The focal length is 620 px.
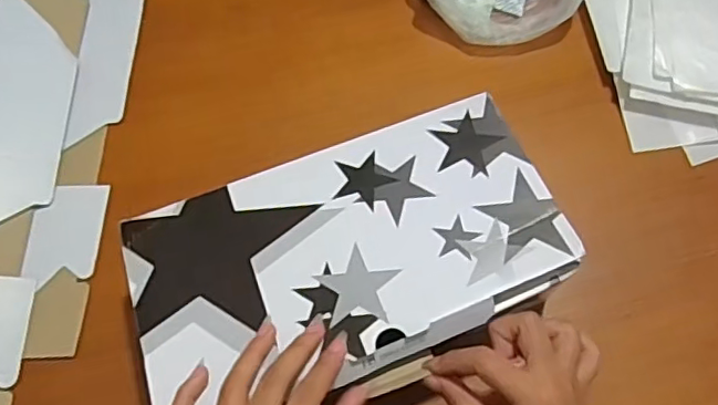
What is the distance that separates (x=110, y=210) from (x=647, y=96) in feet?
1.572

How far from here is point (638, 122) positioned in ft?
1.805

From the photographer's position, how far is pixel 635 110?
55.0 centimetres

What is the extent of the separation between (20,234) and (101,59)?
0.568ft

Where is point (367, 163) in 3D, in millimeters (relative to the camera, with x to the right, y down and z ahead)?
(7, -29, 444)

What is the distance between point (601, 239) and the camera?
53.6cm

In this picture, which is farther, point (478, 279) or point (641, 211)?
point (641, 211)

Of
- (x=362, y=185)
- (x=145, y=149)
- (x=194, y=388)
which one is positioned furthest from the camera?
(x=145, y=149)

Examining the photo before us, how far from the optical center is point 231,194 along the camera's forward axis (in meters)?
0.438

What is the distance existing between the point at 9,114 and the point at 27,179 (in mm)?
60

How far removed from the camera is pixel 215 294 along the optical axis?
0.408 metres

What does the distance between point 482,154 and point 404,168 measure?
0.187 ft

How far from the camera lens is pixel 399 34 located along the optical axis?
60.6 centimetres

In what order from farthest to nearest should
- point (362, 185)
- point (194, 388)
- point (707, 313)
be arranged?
point (707, 313) → point (362, 185) → point (194, 388)

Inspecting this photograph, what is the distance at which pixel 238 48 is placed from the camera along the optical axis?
60.7 centimetres

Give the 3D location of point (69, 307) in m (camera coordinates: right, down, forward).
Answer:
(-0.226, 0.080, 0.513)

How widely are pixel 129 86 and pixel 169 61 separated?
43 mm

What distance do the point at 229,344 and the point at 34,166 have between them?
0.898 feet

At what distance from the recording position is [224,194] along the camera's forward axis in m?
0.440

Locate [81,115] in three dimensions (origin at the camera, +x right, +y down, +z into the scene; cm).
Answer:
(-24.7, -7.9, 56.7)

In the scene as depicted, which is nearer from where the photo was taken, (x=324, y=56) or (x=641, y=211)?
(x=641, y=211)

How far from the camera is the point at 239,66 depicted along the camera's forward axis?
60.1 cm
